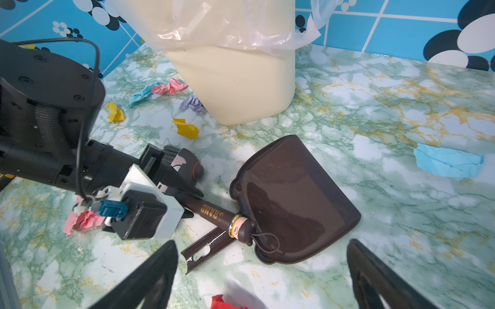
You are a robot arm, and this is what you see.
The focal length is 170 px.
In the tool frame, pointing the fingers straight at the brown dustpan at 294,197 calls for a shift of 54 millimeters to the right and 94 millimeters down.
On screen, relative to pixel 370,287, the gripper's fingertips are higher.
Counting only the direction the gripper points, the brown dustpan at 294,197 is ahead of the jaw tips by 143 millimeters.
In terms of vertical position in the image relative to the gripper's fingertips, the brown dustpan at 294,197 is further up.
